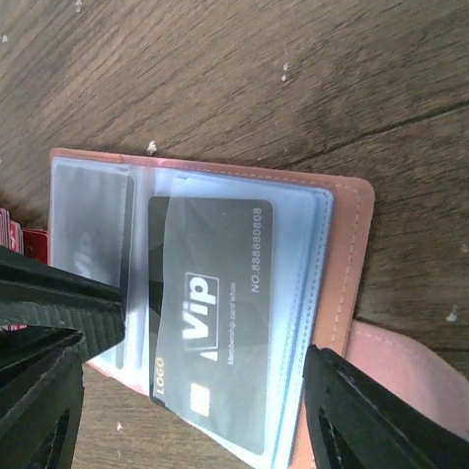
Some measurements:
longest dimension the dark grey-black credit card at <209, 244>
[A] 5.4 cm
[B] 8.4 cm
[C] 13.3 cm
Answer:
B
